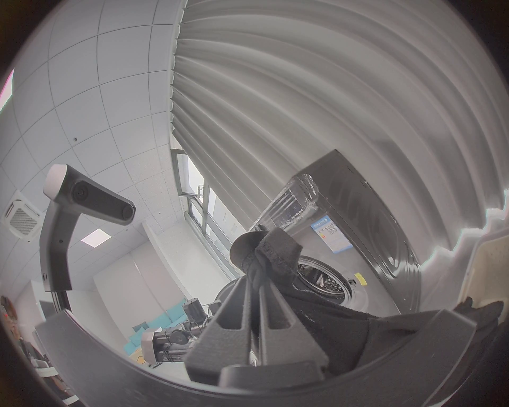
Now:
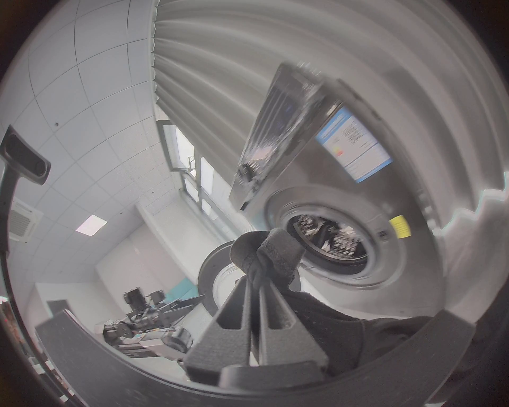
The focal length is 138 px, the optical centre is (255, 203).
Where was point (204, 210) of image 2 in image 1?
[207, 233]
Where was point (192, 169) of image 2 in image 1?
[200, 196]
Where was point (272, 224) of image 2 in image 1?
hidden
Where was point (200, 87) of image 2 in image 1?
[217, 132]
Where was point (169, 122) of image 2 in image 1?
[182, 152]
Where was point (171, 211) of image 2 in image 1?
[174, 232]
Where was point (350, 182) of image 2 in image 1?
[330, 252]
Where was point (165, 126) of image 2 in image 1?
[178, 155]
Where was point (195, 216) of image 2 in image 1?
[197, 238]
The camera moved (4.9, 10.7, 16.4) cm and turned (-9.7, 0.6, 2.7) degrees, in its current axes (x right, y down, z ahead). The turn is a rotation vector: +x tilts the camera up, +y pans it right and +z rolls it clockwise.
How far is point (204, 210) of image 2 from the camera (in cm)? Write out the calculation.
Same point in image 1: (207, 233)
Lens distortion: small
Without the rotation = (207, 233) rotated by (9.7, -0.6, -2.7) degrees = (207, 211)
Shift in x = 207 − 204 = 3 px, too small to triangulate
Depth ≈ 378.9 cm
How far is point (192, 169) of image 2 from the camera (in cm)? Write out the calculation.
Same point in image 1: (200, 196)
Lens distortion: small
Without the rotation = (200, 196) rotated by (9.7, -0.6, -2.7) degrees = (196, 175)
Shift in y = 175 − 169 = 6 px, too small to triangulate
Depth ≈ 253.1 cm
